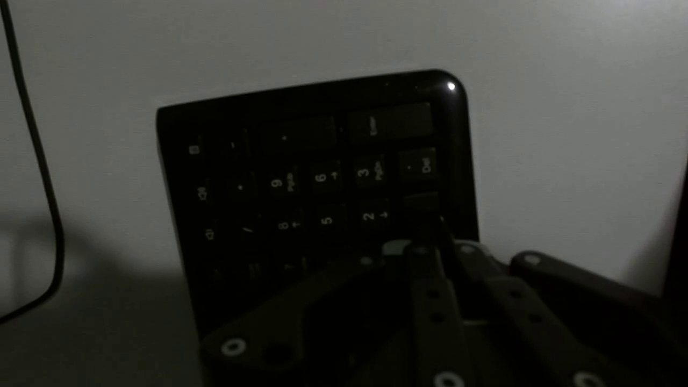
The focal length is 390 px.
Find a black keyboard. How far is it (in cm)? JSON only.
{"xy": [304, 164], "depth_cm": 17.5}
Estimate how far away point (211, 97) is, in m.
0.195
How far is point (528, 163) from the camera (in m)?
0.178
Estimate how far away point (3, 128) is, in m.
0.215
